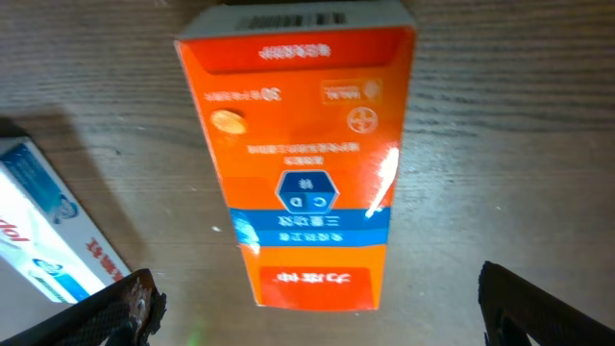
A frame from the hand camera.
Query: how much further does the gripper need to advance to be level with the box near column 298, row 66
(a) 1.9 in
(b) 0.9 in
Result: b
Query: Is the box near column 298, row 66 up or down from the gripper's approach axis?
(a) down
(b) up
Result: b
